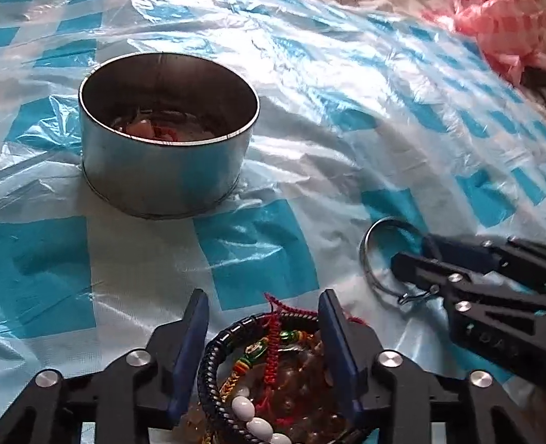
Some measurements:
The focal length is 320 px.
Question: Estimate the camera's range to the point at (199, 92). Give it in millimetres.
Answer: approximately 191 mm

Question: In this image, which is closer: the point at (387, 433) or the point at (19, 198)?
Answer: the point at (387, 433)

Question: Please compute the straight-line distance between the point at (199, 92) and the point at (387, 433). Give it in millimetres.
Answer: approximately 201 mm

Question: nearer the camera? the point at (337, 8) or the point at (259, 207)
Answer: the point at (259, 207)

Question: Of the two, the point at (94, 148) and the point at (402, 360), which is closest to the camera?
Answer: the point at (402, 360)

